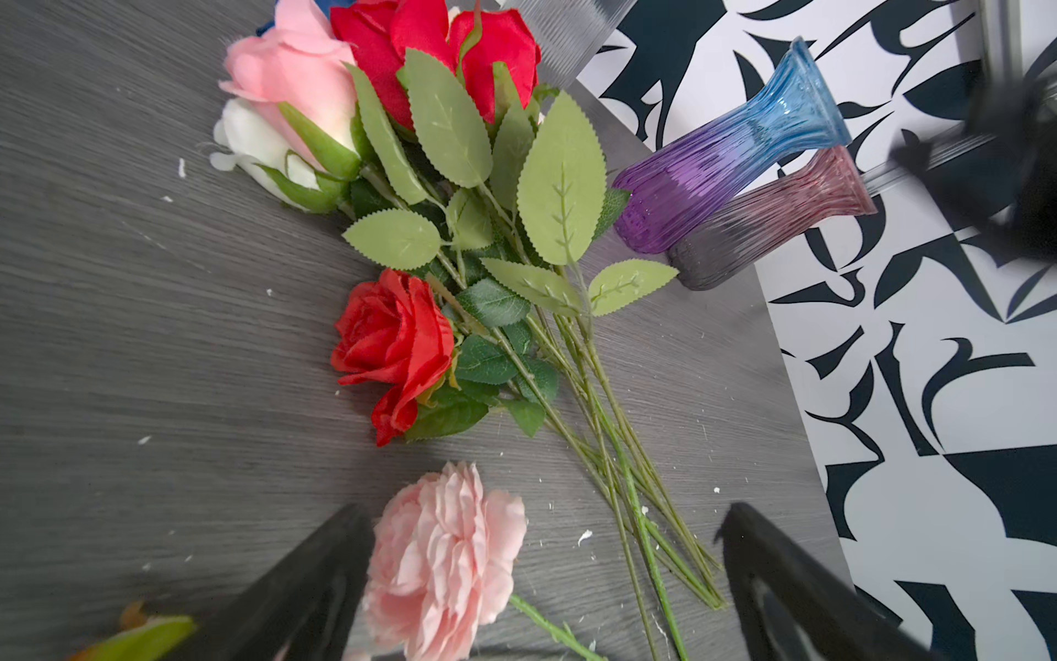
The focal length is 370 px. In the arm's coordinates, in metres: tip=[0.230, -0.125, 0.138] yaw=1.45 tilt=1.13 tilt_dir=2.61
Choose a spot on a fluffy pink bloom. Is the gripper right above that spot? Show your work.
Fluffy pink bloom: at (447, 560)
Going straight down, the gripper lands at: (396, 535)
Gap right in the picture ~ 0.016 m
Gap up in the picture ~ -0.009 m
Picture right, in the arm's axes = (cos(yaw), sin(yaw)) = (cos(1.45), sin(1.45)) = (0.121, 0.993)
Picture up, in the arm's axes = (-sin(yaw), cos(yaw)) = (-0.993, 0.121)
Move = gap right * picture right + gap up * picture up = 0.016 * (0.121, 0.993) + (-0.009) * (-0.993, 0.121) = (0.011, 0.015) m
Target = tip + move = (0.230, -0.125) + (0.011, 0.015) = (0.241, -0.110) m
Length of the move = sqrt(0.011**2 + 0.015**2) = 0.019 m
Lined up (within 0.02 m)? 0.019 < 0.02, so yes
